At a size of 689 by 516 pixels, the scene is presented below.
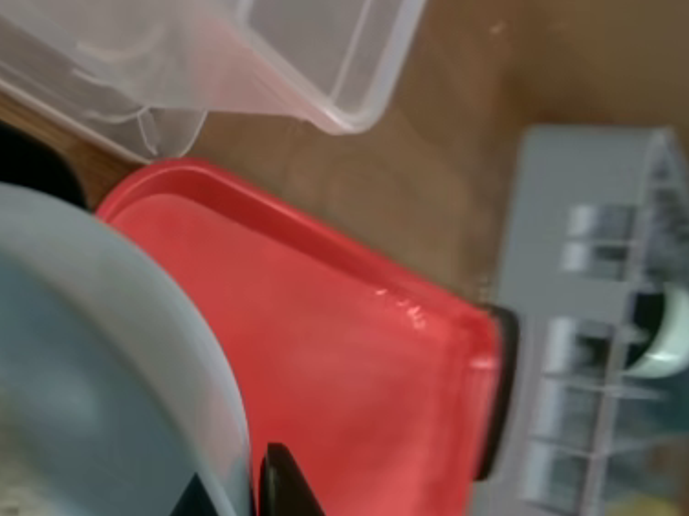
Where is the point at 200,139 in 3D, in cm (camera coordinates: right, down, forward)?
(-6.3, -5.1, 25.2)

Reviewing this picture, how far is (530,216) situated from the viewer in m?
0.53

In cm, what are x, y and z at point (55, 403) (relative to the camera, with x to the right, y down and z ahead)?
(-5.2, 2.7, 10.1)

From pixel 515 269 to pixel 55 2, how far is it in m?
0.43

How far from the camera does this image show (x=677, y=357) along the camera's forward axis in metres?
0.61

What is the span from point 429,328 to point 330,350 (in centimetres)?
11.7

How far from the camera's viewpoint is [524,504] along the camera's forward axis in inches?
19.55

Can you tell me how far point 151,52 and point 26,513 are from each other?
174 mm

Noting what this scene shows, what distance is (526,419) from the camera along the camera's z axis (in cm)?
50.8

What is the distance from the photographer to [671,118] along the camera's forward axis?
29.18 inches

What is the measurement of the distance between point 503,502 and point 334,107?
43.8 centimetres

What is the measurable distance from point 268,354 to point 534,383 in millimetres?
287

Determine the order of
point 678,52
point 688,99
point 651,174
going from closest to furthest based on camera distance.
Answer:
point 651,174, point 678,52, point 688,99

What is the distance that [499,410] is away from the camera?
1.699 feet

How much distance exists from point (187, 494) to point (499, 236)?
0.48m

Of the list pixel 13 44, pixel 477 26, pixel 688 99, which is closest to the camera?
pixel 13 44

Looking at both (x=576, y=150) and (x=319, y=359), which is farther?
(x=576, y=150)

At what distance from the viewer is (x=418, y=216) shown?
414mm

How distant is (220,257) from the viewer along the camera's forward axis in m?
0.27

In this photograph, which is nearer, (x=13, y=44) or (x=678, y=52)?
(x=13, y=44)

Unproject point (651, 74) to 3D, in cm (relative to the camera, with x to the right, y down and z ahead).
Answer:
(31.4, -19.1, 67.0)

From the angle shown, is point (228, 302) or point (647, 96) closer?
point (228, 302)

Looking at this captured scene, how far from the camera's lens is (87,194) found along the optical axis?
20.5 centimetres
